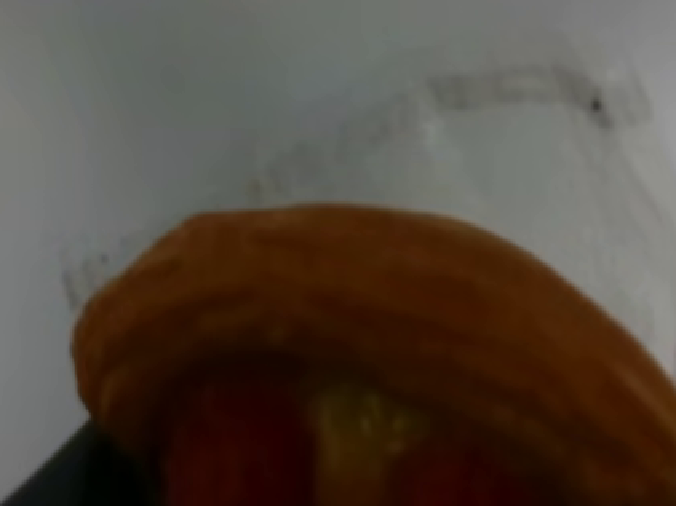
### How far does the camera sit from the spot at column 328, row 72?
8.5 inches, roughly.

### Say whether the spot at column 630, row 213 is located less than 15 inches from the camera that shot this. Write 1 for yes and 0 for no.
1

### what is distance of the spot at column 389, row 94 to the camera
Roughly 8.5 inches.

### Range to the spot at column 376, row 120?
I'd estimate 8.5 inches.

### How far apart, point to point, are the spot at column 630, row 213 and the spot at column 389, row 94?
That's roughly 2.4 inches.

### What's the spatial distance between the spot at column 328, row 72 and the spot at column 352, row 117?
It's about 0.5 inches.

